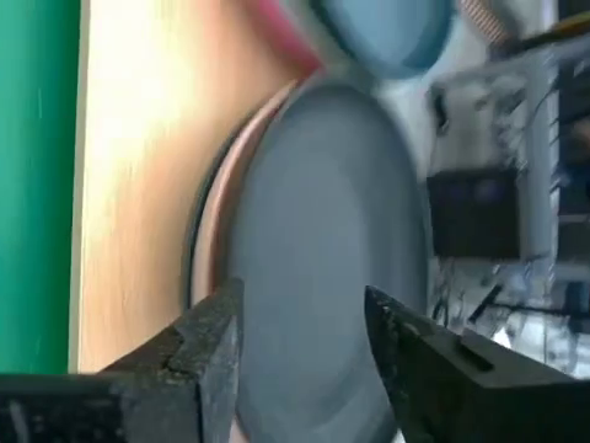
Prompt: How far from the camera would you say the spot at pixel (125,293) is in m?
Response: 0.171m

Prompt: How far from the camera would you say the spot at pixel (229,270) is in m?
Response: 0.177m

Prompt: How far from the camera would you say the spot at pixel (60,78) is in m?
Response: 0.168m

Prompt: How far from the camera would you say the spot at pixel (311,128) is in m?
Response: 0.225m

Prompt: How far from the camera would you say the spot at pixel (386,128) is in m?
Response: 0.260m

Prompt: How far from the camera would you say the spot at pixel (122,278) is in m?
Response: 0.170m

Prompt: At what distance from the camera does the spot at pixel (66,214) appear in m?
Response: 0.169m

